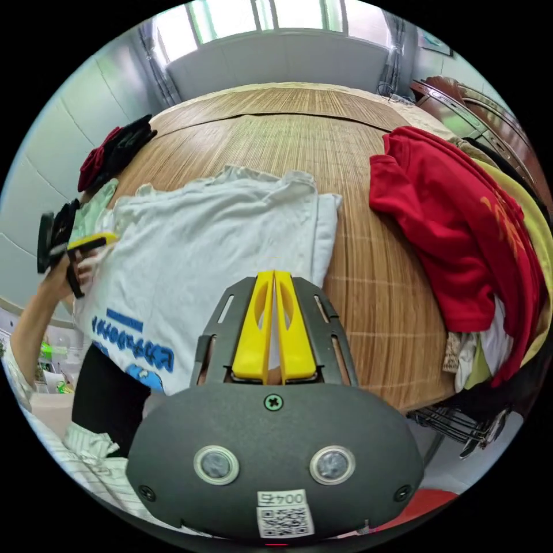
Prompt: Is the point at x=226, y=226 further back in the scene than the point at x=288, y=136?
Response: no

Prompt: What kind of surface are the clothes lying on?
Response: They are lying on a brown, striped surface that looks like a bamboo mat.

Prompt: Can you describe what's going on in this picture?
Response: A fisheye view shows a gripper with yellow fingers in front of a white printed shirt, with a person's arm on the left and piles of clothes on either side.

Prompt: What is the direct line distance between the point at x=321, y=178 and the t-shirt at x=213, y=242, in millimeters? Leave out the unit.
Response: 302

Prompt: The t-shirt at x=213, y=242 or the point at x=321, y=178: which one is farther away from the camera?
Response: point at x=321, y=178

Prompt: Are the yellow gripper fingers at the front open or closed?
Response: Nearly closed

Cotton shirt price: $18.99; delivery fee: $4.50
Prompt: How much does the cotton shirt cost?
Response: The cotton shirt costs $18.99.

